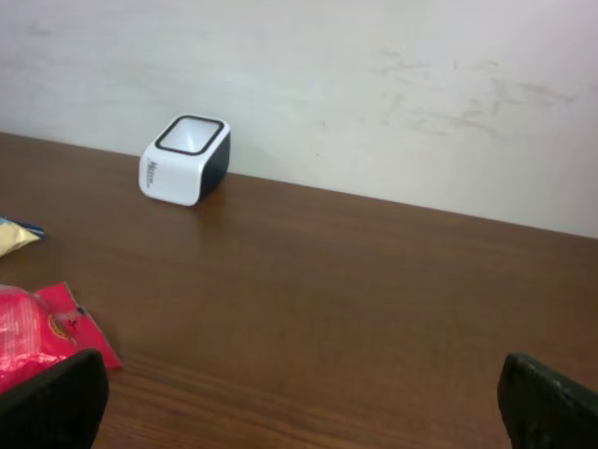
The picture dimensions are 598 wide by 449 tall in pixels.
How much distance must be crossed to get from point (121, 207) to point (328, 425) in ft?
1.254

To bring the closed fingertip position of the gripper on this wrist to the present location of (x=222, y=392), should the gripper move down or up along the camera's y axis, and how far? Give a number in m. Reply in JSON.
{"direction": "down", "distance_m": 0.087}

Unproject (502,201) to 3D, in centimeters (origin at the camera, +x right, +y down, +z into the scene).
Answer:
(30.2, -3.4, 59.4)

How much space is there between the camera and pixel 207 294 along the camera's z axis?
387 millimetres

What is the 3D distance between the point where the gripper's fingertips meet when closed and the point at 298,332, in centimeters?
26.7

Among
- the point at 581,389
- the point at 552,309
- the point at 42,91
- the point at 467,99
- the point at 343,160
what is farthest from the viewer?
the point at 42,91

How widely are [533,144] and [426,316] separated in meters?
0.321

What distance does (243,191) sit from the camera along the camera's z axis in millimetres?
600

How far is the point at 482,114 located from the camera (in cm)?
54.5

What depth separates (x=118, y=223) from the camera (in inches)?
19.09

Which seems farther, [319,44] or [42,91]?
[42,91]

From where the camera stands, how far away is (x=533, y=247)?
54.3 cm

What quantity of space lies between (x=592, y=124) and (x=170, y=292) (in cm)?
56.0

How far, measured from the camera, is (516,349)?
0.364m

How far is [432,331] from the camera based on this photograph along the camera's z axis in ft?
1.234

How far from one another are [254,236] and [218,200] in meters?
0.107

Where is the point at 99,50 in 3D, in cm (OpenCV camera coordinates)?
(-30.5, -26.6, 61.4)

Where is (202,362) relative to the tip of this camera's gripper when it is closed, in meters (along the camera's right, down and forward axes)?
(-0.075, 0.073, 0.220)

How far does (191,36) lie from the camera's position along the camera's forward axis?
1.895 ft

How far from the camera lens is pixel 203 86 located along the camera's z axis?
23.88 inches

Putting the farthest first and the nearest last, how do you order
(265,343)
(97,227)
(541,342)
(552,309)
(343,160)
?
1. (343,160)
2. (97,227)
3. (552,309)
4. (541,342)
5. (265,343)

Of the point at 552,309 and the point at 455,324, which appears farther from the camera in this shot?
the point at 552,309

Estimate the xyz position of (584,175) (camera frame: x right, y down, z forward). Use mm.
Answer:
(397, -68, 553)

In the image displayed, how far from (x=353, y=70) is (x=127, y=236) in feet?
1.194

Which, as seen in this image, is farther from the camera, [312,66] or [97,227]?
[312,66]

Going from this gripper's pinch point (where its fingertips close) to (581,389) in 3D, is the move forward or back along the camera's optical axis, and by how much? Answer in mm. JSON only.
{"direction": "back", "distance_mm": 23}

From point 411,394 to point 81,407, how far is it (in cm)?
27.5
